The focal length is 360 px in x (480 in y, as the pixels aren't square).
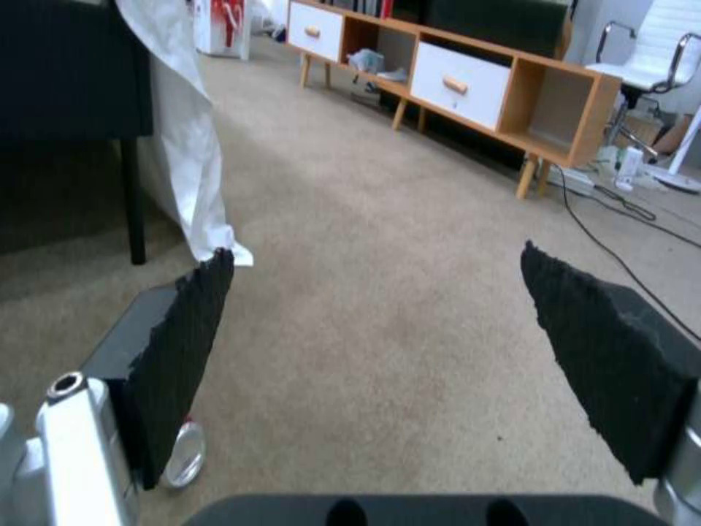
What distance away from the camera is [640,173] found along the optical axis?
6.497 feet

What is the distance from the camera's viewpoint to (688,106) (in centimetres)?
262.8

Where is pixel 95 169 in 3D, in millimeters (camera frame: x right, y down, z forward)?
(-663, -176, 910)

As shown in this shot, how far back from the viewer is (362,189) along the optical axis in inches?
44.82

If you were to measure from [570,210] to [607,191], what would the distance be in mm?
507

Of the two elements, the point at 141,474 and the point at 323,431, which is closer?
the point at 141,474

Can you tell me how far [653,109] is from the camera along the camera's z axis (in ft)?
8.481

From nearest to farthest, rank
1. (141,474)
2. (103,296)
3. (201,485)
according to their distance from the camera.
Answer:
(141,474)
(201,485)
(103,296)

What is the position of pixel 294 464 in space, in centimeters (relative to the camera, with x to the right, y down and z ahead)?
(-7.0, 19.0, 43.7)

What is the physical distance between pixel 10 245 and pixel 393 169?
1084 mm

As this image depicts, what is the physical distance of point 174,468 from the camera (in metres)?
0.382

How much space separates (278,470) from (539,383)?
472 millimetres

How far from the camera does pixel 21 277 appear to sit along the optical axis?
1.894ft

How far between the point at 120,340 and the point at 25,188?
0.989 meters

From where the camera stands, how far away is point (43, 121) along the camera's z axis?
1.608 ft

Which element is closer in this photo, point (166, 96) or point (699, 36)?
point (166, 96)

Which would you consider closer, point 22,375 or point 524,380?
point 22,375

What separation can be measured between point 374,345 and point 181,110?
0.454m

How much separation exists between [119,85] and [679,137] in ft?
11.878

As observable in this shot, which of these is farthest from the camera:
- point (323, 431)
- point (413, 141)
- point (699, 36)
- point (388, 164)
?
point (699, 36)

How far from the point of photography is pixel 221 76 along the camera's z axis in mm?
2000

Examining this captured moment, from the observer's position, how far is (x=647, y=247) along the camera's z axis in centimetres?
124.3

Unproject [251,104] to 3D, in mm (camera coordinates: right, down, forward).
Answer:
(-469, -556, 1670)
